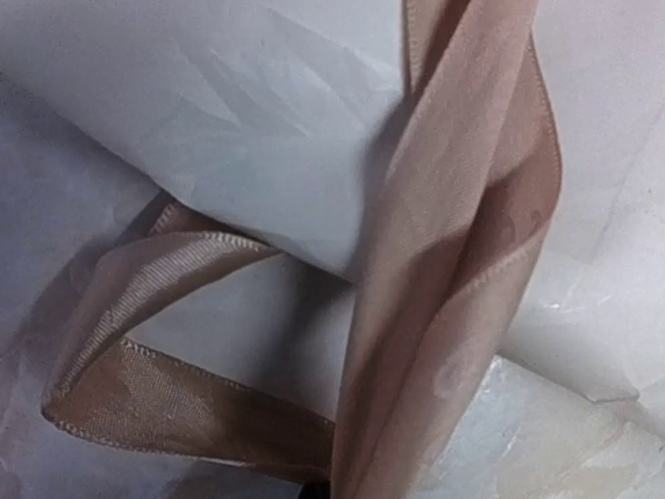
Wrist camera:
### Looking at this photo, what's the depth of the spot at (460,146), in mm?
The spot at (460,146) sits about 70 millimeters away.

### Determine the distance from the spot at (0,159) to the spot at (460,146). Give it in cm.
9.5 centimeters or so.

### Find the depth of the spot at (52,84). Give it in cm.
Somewhere near 6.9 centimeters.

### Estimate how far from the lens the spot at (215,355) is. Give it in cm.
I'd estimate 9.3 centimeters.

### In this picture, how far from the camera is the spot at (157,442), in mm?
About 89 millimeters.

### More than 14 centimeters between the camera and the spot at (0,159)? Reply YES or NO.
NO.

